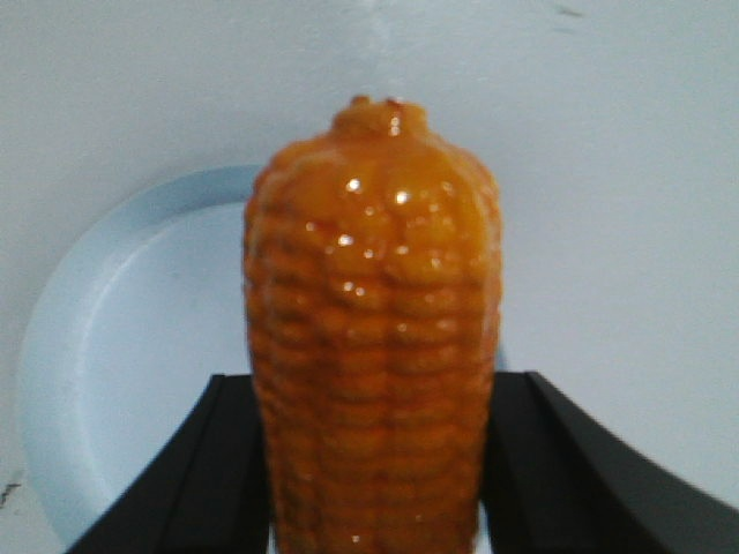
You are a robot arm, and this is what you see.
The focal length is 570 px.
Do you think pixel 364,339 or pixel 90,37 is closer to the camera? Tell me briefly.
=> Should be pixel 364,339.
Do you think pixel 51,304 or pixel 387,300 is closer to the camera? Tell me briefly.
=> Should be pixel 387,300.
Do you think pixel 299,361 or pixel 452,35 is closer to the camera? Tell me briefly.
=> Should be pixel 299,361.
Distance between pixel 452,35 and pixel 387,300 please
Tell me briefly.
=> approx 181 mm
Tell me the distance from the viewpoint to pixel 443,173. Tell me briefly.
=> It's 84 mm away.
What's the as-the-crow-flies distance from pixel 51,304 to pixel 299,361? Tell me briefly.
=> They're about 184 mm apart.
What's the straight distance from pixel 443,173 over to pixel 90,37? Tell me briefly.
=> Somewhere around 202 mm.
